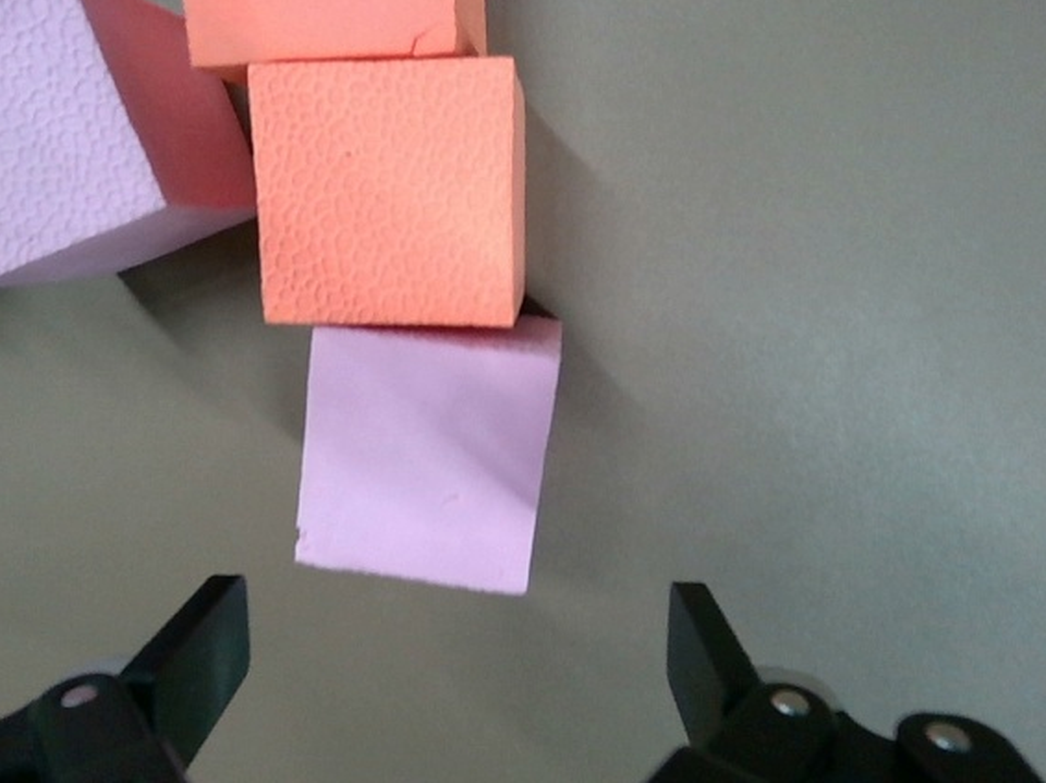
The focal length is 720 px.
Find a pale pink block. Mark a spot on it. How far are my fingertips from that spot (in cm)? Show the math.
Where the fingertips would meet: pixel (459, 617), depth ≈ 16.4 cm
Pale pink block: pixel (427, 457), depth ≈ 17.6 cm
Ahead = object depth - fingertip depth = 17.6 - 16.4 = 1.2 cm
Right of the fingertips ≈ -0.9 cm
Down from the fingertips ≈ -3.5 cm
Total distance = sqrt(ahead^2 + right^2 + down^2) = sqrt(1.2^2 + (-0.9)^2 + (-3.5)^2) = 3.8 cm
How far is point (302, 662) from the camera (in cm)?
25.9
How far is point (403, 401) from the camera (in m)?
0.174
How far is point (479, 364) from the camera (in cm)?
17.1
